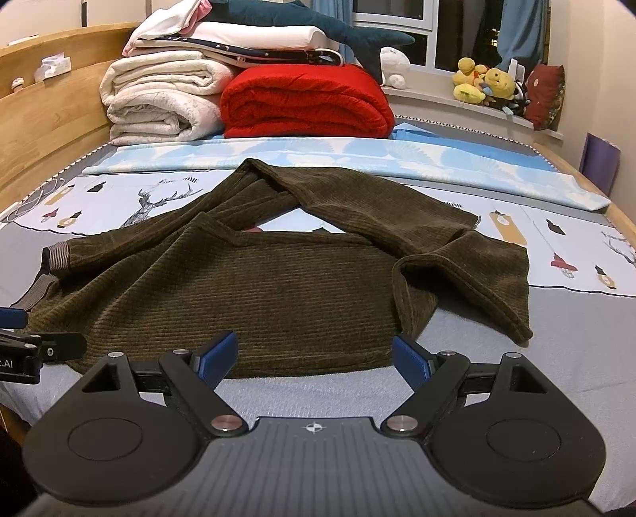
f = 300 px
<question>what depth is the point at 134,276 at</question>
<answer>37.3 cm</answer>
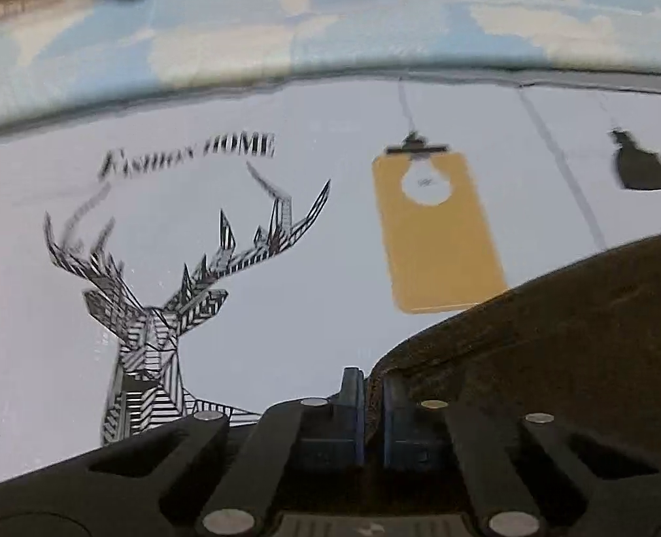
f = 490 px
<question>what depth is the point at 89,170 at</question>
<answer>31.3 cm</answer>
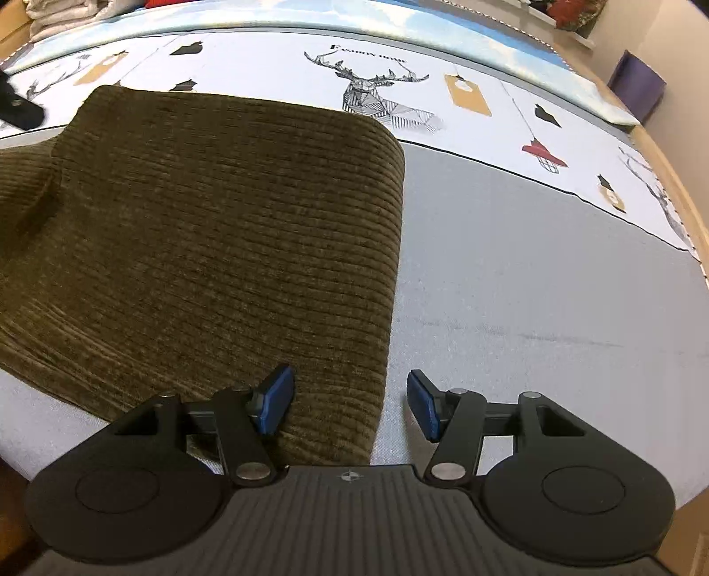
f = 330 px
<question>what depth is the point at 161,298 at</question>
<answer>16.9 cm</answer>
